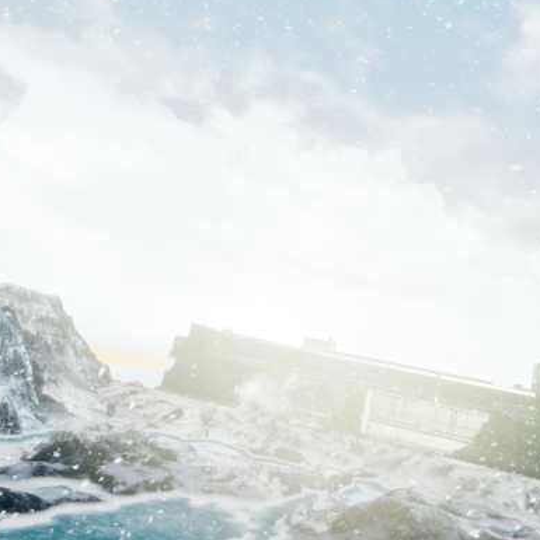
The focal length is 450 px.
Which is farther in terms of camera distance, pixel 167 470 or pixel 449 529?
pixel 167 470

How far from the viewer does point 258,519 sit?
43.1 feet

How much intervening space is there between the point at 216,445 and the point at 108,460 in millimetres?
8382

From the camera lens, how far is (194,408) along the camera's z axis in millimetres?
25139

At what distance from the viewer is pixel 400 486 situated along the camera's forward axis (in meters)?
19.6

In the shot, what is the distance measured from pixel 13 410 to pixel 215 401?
13114 mm

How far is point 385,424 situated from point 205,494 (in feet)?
49.2

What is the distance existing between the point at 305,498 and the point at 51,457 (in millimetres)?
8582

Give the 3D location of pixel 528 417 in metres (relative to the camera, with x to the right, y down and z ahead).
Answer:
(15.10, 8.81, 24.00)

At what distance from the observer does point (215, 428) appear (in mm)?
23859

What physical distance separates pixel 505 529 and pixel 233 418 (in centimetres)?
1425

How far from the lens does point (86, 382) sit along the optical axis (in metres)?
27.3

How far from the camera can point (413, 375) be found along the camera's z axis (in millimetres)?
28660

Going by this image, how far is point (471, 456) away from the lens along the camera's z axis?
23975 mm

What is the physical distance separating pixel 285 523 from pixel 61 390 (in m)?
15.9

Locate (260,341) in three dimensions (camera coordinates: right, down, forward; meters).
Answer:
(-0.52, 5.64, 33.20)

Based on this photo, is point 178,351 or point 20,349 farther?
point 178,351

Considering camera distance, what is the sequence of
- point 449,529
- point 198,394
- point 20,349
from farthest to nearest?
point 198,394
point 20,349
point 449,529

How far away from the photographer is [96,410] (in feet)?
75.9

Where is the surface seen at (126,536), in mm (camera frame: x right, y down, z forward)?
(-3480, 6740, 11228)

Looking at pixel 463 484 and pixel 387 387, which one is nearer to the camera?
pixel 463 484

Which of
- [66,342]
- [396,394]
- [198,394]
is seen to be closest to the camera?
[396,394]

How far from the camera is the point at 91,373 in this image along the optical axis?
92.1 feet
